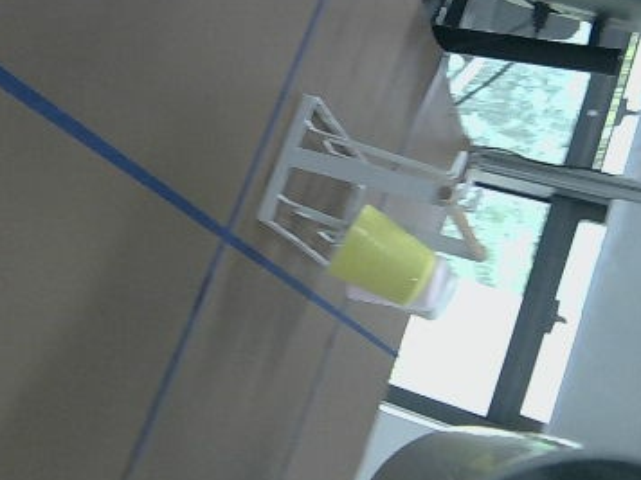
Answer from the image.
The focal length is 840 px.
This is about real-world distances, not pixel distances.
Measured point to point, pixel x=382, y=80 and pixel x=159, y=317 are 0.466 meters apart.
Pixel x=382, y=80 has a depth from the camera of 1.003 meters.
In this image, the depth of pixel x=427, y=87 is roughly 1.189 meters.
distance from pixel x=198, y=313 to pixel x=350, y=85 is roughly 0.325 meters
Between pixel x=315, y=205 and pixel x=159, y=317, the more distant from the lens is pixel x=315, y=205.
The depth of pixel x=198, y=313 is 0.731 meters.
